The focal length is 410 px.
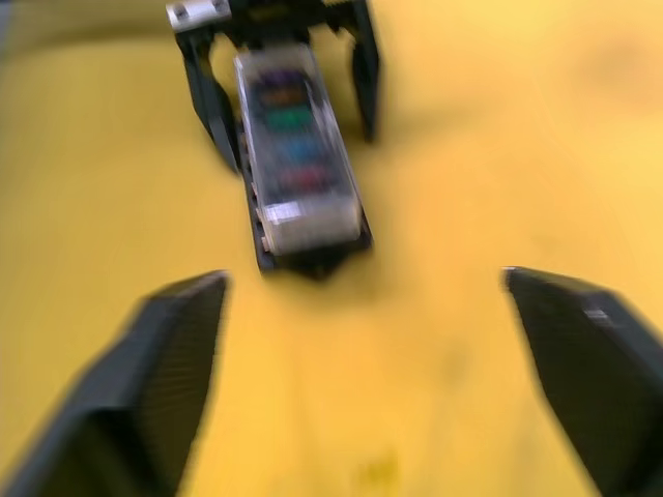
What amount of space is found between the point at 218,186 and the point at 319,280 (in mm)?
77

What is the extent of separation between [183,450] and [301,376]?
9.1 cm

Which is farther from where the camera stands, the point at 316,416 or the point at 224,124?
the point at 224,124

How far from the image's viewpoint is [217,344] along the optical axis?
9.5 cm

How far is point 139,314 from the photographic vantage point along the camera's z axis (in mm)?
69

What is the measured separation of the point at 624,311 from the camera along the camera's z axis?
0.069 m

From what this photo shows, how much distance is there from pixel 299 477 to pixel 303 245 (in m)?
0.089

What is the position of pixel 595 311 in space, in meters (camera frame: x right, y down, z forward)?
(0.046, 0.011, 0.069)

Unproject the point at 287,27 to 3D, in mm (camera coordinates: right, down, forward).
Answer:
(-22, -119, 217)

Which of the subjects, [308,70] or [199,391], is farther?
[308,70]

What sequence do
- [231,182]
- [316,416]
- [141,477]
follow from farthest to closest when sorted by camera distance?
[231,182] > [316,416] > [141,477]

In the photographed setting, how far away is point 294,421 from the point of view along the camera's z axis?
0.151 m

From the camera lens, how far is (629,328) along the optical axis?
0.065 m

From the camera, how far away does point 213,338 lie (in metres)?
0.092

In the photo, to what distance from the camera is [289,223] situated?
166 millimetres

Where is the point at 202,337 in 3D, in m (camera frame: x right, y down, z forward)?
(-0.026, 0.018, 0.082)

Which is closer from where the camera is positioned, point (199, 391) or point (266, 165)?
point (199, 391)

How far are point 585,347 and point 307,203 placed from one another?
0.117 m

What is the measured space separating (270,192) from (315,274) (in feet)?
0.144

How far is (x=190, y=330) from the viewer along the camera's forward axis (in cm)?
7.5

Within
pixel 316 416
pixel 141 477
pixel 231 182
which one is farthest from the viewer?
pixel 231 182

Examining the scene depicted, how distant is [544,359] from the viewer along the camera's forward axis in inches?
3.37

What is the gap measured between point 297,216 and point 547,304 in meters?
0.103
